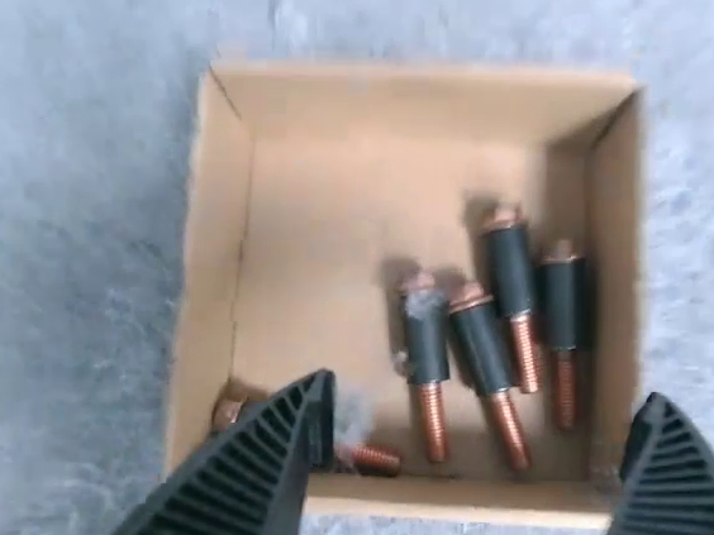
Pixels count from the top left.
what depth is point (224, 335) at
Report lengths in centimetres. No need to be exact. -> 23 centimetres
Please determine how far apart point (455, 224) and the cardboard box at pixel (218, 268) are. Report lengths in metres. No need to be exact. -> 0.10 metres
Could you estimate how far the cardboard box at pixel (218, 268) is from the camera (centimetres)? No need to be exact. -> 22 centimetres
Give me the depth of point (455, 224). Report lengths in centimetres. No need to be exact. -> 24 centimetres
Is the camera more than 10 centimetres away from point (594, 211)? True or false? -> true
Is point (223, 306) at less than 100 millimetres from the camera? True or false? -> false
